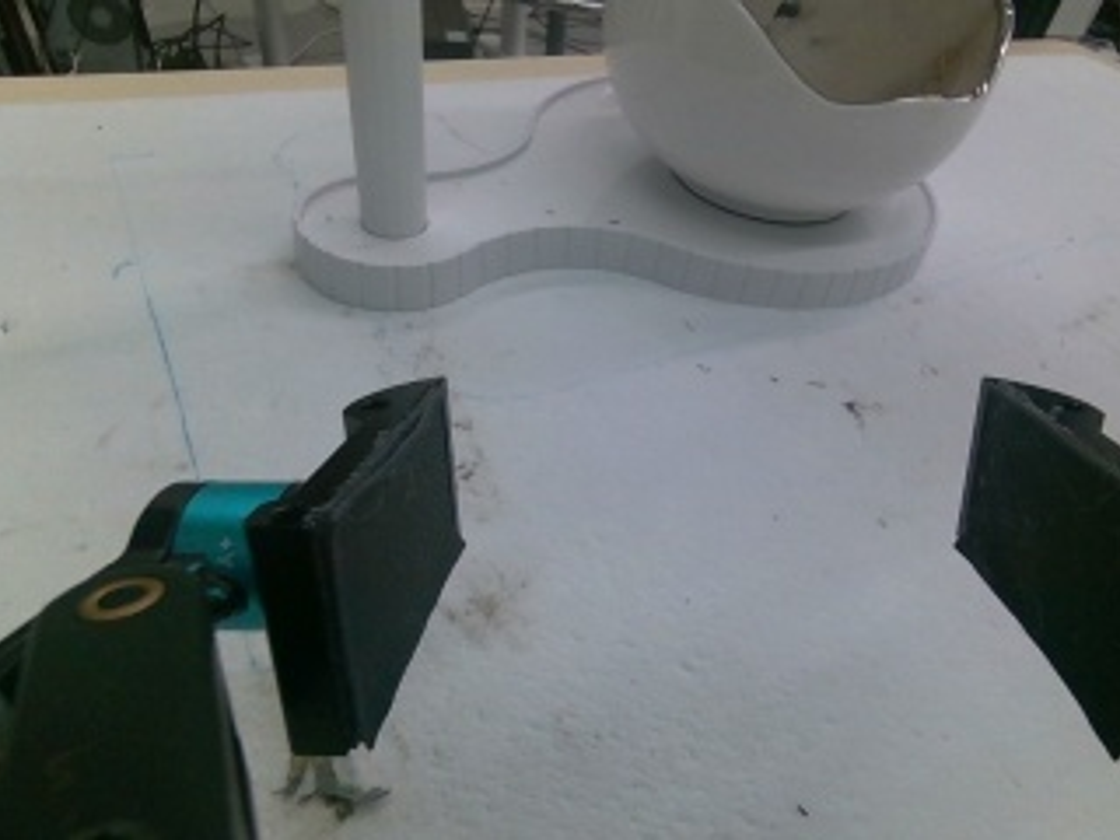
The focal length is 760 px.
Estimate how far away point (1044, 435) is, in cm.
8.9
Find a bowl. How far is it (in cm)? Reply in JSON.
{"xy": [799, 103], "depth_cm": 22.0}
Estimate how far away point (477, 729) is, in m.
0.14
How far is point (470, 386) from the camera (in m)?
0.21
